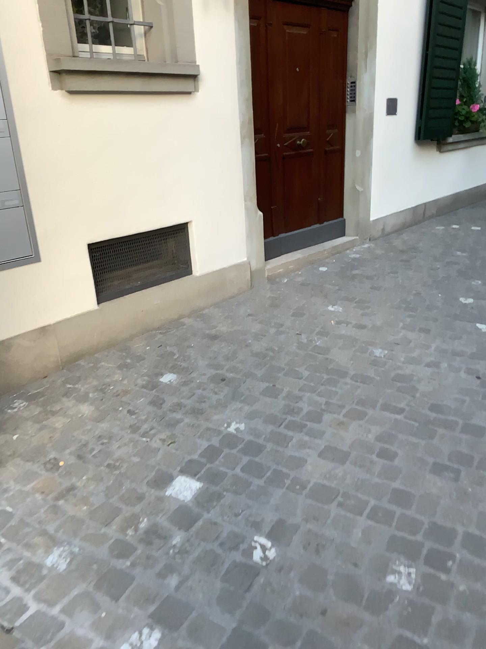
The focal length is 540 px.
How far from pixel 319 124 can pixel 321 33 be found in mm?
700

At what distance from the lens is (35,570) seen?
5.39ft

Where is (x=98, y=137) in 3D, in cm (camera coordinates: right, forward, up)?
(-76, 284, 96)

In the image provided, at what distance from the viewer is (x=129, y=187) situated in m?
3.04

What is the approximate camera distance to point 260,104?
159 inches

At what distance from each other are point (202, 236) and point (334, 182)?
1.84 metres

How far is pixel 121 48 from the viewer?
10.8 feet

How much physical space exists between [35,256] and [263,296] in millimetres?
1693

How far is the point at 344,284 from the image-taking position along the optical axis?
13.3 feet

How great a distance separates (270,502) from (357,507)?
0.30m

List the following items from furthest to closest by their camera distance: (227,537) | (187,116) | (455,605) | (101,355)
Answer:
(187,116)
(101,355)
(227,537)
(455,605)

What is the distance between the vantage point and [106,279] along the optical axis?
3105mm

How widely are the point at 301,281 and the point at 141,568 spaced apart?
2848mm

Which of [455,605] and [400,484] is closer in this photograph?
[455,605]

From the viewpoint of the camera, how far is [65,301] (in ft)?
9.38

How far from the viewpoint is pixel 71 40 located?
8.72 ft

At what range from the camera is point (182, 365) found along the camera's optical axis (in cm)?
290

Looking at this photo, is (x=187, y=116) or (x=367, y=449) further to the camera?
(x=187, y=116)

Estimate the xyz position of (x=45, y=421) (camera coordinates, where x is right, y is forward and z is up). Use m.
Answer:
(-0.89, 2.43, -0.47)

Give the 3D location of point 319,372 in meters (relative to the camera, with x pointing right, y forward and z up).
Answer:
(0.40, 2.76, -0.29)

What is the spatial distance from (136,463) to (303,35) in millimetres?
3609

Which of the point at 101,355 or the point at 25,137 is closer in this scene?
the point at 25,137

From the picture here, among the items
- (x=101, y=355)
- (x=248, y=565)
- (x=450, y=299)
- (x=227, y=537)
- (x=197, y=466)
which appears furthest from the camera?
(x=450, y=299)
